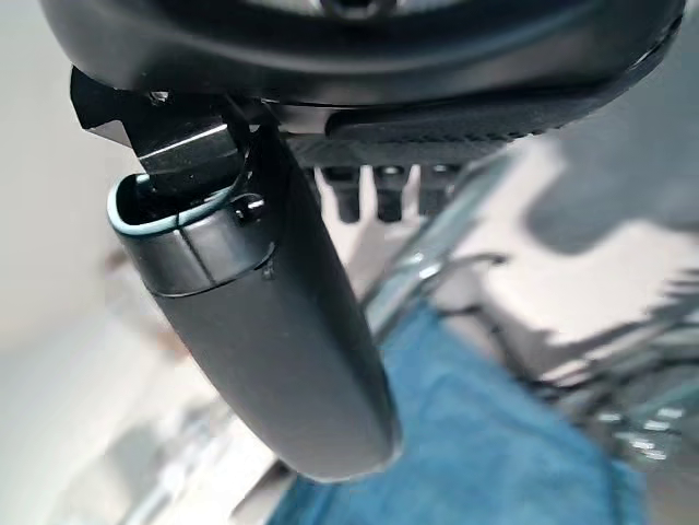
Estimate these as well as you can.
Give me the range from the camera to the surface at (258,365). ~0.073 metres
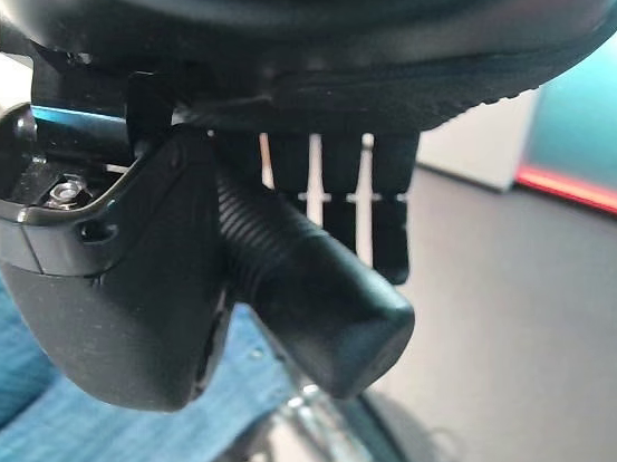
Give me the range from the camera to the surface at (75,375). ~0.066 metres
